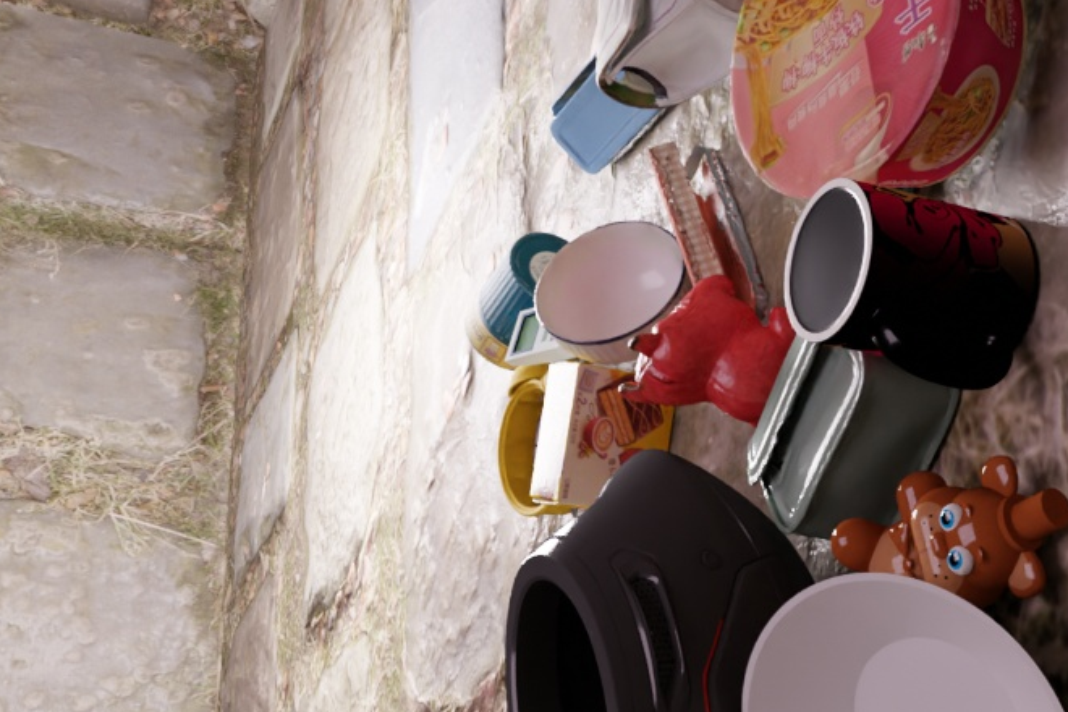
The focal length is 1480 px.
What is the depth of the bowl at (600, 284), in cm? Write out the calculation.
Endpoints: (660, 225), (566, 346)
Actual size: about 11.3 cm
Size in the image = sqrt((660 - 566)^2 + (346 - 225)^2) = 153 px
Distance = focal length * actual size / size in the image = 1480 * 11.3 / 153 = 109.3 cm
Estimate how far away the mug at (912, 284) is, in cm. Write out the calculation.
Endpoints: (787, 251), (1033, 316)
Actual size: about 12.5 cm
Size in the image = sqrt((1033 - 787)^2 + (316 - 251)^2) = 254 px
Distance = focal length * actual size / size in the image = 1480 * 12.5 / 254 = 72.8 cm
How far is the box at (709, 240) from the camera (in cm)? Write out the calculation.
Endpoints: (701, 146), (756, 316)
Actual size: about 12.5 cm
Size in the image = sqrt((756 - 701)^2 + (316 - 146)^2) = 179 px
Distance = focal length * actual size / size in the image = 1480 * 12.5 / 179 = 103.4 cm
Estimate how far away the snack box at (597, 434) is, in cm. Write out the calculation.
Endpoints: (600, 366), (578, 508)
Actual size: about 10.7 cm
Size in the image = sqrt((600 - 578)^2 + (508 - 366)^2) = 144 px
Distance = focal length * actual size / size in the image = 1480 * 10.7 / 144 = 110.0 cm
